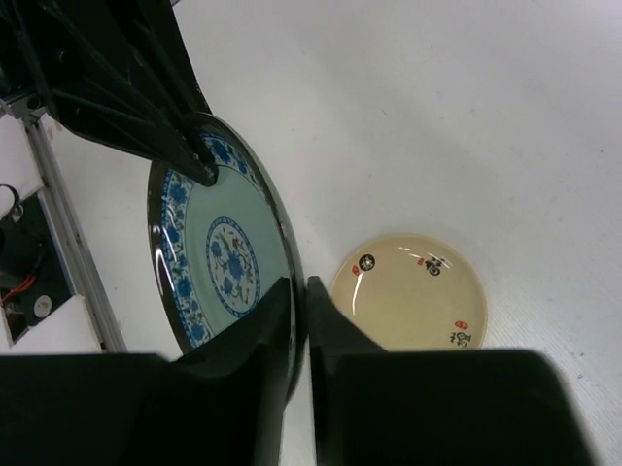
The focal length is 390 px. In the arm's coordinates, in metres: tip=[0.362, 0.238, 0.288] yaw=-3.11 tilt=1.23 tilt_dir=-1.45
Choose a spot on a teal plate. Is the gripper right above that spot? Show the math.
Teal plate: pixel (224, 243)
Going straight down, the gripper lands at: (299, 285)
Offset right in the picture ≈ -0.051 m
Offset up in the picture ≈ 0.033 m
Picture right, in the arm's axes = (cos(yaw), sin(yaw)) = (cos(-3.11), sin(-3.11)) = (-1.000, -0.032)
Picture up, in the arm's axes = (-sin(yaw), cos(yaw)) = (0.032, -1.000)
Move = offset right * picture right + offset up * picture up = -0.051 * (-1.000, -0.032) + 0.033 * (0.032, -1.000) = (0.052, -0.031) m
Goal = tip + move = (0.362, 0.238) + (0.052, -0.031) = (0.414, 0.207) m
Length of the move = sqrt(0.052^2 + (-0.031)^2) = 0.061 m
Lined up (within 0.02 m)? 0.061 >= 0.02, so no
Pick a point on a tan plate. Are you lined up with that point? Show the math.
Tan plate: pixel (411, 293)
Going straight down, the gripper lands at: (299, 285)
Offset right in the picture ≈ 0.037 m
Offset up in the picture ≈ 0.041 m (as if seen from straight overhead; perspective puts the point's pixel below the landing spot)
Picture right, in the arm's axes = (cos(yaw), sin(yaw)) = (cos(-3.11), sin(-3.11)) = (-1.000, -0.032)
Picture up, in the arm's axes = (-sin(yaw), cos(yaw)) = (0.032, -1.000)
Move = offset right * picture right + offset up * picture up = 0.037 * (-1.000, -0.032) + 0.041 * (0.032, -1.000) = (-0.036, -0.042) m
Goal = tip + move = (0.362, 0.238) + (-0.036, -0.042) = (0.326, 0.196) m
Length of the move = sqrt((-0.036)^2 + (-0.042)^2) = 0.055 m
Lined up (within 0.02 m)? 0.055 >= 0.02, so no
